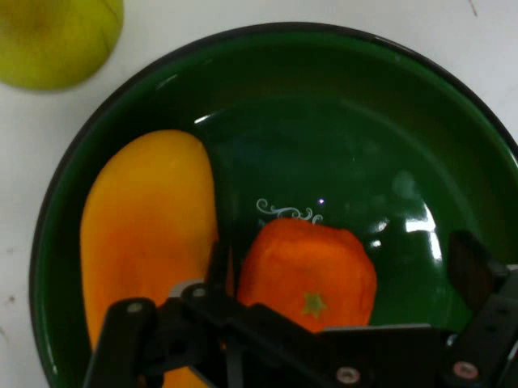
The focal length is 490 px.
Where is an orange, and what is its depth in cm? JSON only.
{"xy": [307, 278], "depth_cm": 18.3}
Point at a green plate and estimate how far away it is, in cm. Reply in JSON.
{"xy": [453, 106], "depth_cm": 20.9}
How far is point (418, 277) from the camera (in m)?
0.232
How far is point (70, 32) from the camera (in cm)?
20.6
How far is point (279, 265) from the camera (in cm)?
18.3
